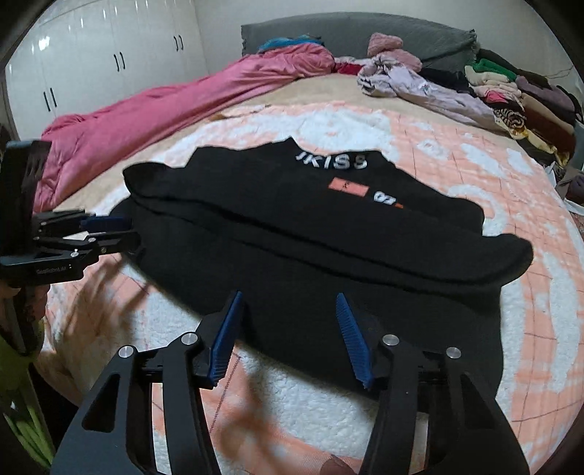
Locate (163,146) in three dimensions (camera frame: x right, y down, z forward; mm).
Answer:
(-347, -256, 502)

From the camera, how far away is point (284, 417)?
0.107m

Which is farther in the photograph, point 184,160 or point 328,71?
point 328,71

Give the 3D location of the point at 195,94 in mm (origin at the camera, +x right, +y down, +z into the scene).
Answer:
(-349, -531, 637)

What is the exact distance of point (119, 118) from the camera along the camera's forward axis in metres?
0.526

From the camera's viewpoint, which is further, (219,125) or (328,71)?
(328,71)

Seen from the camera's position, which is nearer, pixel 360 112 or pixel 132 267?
pixel 132 267

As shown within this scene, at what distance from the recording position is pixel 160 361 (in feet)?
0.205

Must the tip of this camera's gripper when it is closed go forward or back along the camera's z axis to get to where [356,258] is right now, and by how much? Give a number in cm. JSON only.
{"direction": "forward", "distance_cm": 2.6}

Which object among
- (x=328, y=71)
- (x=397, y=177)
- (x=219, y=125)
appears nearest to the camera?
(x=397, y=177)

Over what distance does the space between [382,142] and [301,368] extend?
0.360 m

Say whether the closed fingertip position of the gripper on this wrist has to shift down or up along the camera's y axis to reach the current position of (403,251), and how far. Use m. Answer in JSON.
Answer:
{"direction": "up", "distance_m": 0.028}

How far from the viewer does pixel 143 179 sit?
0.250 metres

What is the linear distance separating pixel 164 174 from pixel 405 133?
17.09 inches

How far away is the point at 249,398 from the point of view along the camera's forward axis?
0.381 feet

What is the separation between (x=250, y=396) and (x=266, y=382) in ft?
0.051

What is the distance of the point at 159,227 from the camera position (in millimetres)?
215

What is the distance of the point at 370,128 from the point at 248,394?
0.457m

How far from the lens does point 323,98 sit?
64.0 cm

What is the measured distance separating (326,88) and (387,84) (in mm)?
267

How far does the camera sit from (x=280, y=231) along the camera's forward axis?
0.599 ft

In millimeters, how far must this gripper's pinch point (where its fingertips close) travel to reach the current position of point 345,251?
58

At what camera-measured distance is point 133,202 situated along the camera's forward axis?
0.809 ft

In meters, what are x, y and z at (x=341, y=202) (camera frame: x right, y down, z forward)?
(0.044, -0.032, 0.190)

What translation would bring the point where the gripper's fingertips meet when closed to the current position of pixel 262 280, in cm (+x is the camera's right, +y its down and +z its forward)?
(-2.2, -0.7, 3.3)

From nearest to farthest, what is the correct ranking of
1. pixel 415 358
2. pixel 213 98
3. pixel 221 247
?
pixel 415 358, pixel 221 247, pixel 213 98

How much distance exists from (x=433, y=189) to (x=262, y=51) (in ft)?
6.648
